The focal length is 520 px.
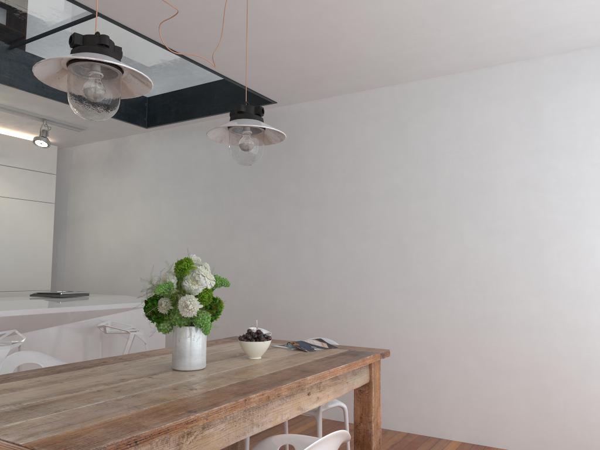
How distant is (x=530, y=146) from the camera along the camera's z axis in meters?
3.35

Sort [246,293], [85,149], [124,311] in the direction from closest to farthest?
[124,311] → [246,293] → [85,149]

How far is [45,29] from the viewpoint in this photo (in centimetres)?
367

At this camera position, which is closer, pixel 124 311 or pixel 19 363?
pixel 19 363

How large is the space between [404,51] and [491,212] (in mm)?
1195

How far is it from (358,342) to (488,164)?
1566 millimetres

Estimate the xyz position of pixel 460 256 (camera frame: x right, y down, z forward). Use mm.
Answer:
(1092, 213, 3528)

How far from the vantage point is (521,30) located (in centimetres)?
299

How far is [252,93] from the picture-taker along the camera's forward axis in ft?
14.4

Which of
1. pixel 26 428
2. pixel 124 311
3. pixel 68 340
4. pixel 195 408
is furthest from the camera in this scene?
pixel 124 311

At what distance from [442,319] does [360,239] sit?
2.72ft

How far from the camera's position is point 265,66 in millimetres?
3542

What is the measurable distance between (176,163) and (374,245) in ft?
7.23

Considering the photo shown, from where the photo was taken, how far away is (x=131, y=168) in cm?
531

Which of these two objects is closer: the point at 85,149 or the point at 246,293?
the point at 246,293

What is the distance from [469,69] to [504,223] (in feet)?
3.57

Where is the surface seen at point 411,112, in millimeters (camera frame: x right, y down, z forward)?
(811, -820, 3796)

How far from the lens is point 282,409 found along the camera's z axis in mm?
1815

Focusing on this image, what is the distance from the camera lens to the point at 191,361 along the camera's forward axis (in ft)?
6.48

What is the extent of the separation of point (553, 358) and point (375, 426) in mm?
1408

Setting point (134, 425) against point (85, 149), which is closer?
point (134, 425)

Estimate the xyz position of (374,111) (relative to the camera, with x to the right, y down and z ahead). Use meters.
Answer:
(0.57, -0.86, 3.95)

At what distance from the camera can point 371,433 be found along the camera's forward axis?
2.43 metres
